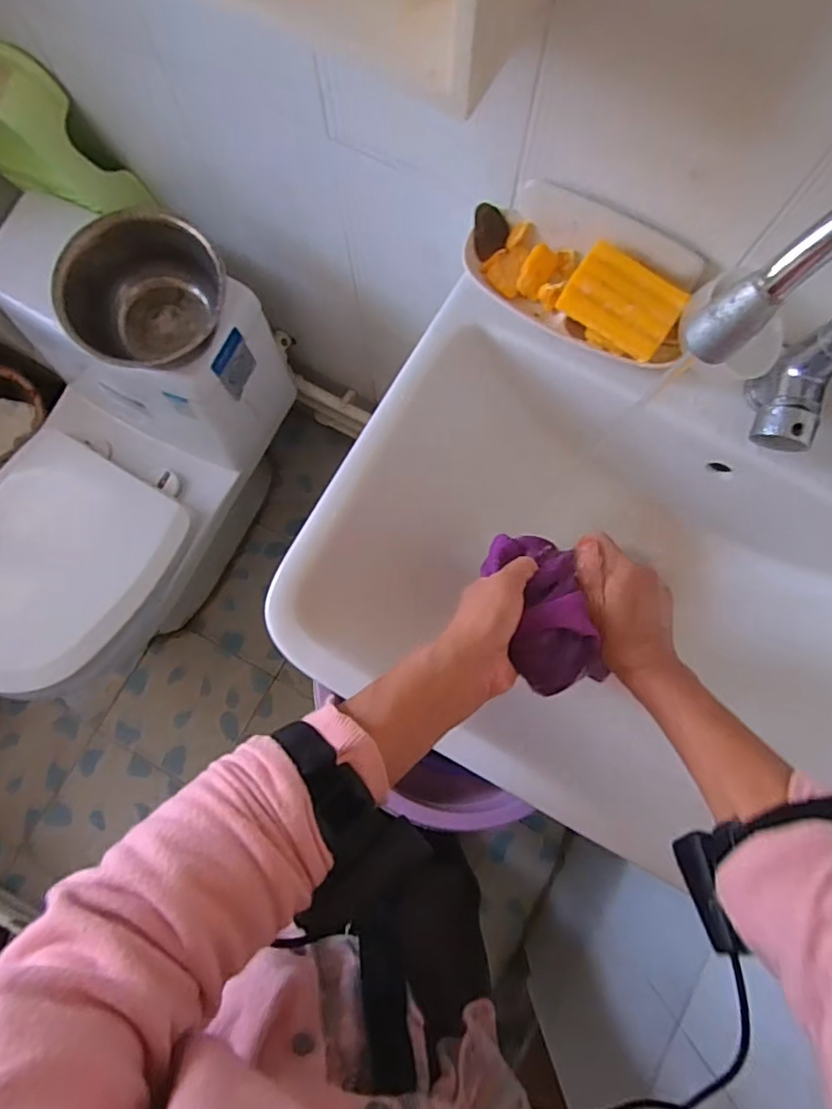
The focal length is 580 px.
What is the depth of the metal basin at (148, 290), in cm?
74.4
